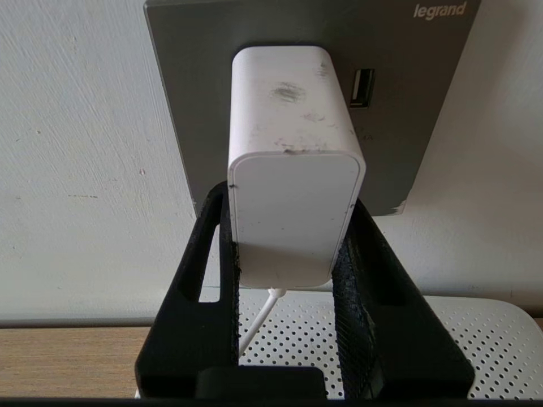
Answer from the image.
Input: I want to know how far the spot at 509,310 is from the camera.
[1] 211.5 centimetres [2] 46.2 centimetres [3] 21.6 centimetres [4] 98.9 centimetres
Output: [3] 21.6 centimetres
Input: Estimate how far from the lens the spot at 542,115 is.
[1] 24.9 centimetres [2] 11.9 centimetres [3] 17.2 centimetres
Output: [2] 11.9 centimetres
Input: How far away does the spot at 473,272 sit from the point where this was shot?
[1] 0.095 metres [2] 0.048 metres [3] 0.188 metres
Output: [3] 0.188 metres
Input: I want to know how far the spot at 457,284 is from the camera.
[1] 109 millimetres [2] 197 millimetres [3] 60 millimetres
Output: [2] 197 millimetres
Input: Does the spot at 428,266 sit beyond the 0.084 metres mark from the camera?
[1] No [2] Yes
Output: [2] Yes
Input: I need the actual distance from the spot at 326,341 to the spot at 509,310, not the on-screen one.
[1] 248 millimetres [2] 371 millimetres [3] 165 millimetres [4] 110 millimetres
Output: [4] 110 millimetres
